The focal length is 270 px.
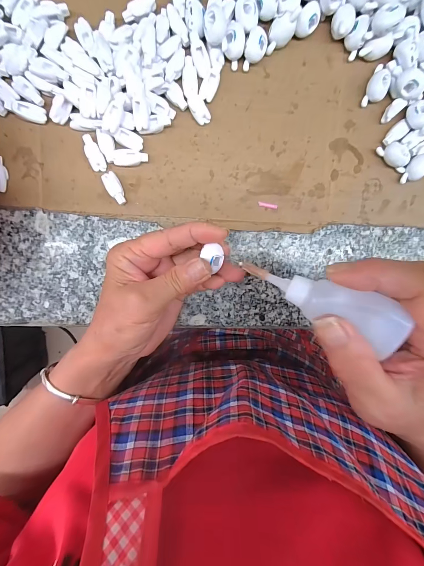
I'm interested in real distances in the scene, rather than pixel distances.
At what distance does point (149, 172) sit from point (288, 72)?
0.152 meters

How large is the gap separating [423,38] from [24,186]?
1.188ft

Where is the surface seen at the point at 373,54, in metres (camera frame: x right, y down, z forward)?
(0.138, -0.195, 0.227)

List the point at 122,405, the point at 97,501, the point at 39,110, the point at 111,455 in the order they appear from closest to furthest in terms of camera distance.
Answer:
1. the point at 97,501
2. the point at 111,455
3. the point at 122,405
4. the point at 39,110

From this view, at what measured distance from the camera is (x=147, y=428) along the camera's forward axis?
17.6cm

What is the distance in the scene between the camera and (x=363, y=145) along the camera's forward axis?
246 millimetres

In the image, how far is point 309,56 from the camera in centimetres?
23.3

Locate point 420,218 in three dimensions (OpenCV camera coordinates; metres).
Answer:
(0.205, -0.063, 0.261)

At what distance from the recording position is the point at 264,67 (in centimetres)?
23.3

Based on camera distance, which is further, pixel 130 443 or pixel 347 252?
pixel 347 252

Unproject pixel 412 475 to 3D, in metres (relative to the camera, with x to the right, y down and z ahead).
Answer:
(0.137, 0.131, 0.181)

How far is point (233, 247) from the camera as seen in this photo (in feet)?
0.839

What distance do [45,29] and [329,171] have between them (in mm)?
261

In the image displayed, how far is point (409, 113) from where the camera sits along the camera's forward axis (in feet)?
0.772

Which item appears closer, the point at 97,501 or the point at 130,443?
the point at 97,501

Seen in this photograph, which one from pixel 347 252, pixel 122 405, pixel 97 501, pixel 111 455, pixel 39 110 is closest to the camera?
pixel 97 501

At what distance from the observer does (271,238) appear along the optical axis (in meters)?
0.257

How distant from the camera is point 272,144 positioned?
242 millimetres

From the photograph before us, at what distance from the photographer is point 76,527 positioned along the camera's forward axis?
130mm

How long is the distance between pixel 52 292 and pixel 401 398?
276 mm

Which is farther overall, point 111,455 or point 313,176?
point 313,176

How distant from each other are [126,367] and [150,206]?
0.143m

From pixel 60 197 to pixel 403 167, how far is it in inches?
12.33
